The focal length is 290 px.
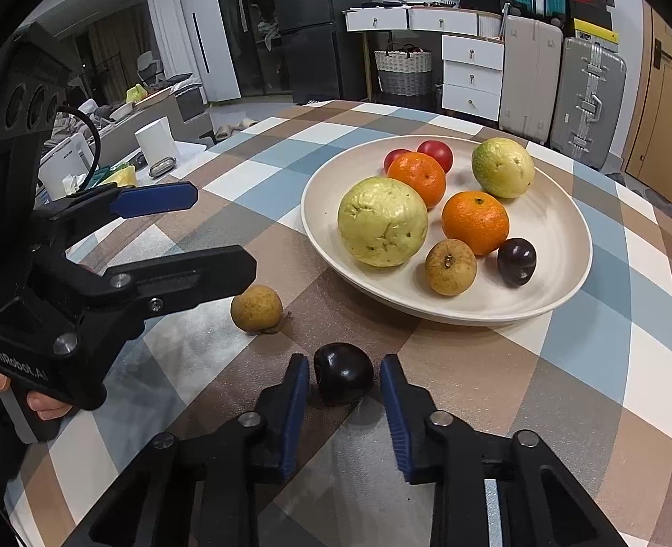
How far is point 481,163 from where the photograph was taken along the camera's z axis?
20.2 centimetres

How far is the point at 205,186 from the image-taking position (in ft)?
1.016

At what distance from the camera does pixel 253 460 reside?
64mm

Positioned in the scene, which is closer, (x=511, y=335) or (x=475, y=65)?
(x=511, y=335)

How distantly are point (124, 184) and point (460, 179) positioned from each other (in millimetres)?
692

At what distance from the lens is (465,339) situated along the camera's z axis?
0.144 meters

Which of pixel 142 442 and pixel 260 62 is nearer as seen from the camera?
pixel 142 442

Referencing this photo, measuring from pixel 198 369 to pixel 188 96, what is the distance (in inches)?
77.35

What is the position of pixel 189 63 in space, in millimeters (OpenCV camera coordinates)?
(-1806, -2614, 2553)

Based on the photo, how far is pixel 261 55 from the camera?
2175 mm

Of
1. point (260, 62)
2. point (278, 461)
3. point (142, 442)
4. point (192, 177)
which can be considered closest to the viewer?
point (278, 461)

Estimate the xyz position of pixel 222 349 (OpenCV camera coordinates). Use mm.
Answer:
(-67, 44, 159)

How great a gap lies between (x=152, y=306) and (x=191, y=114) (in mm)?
1971

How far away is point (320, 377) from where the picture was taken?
120mm

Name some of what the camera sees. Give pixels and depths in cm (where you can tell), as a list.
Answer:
- dark plum [343,378]: 11.5 cm
- counter [616,392]

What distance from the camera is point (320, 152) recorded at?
33.1cm

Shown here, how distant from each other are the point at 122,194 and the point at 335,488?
18.1 centimetres

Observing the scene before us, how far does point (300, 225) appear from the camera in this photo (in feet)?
0.750
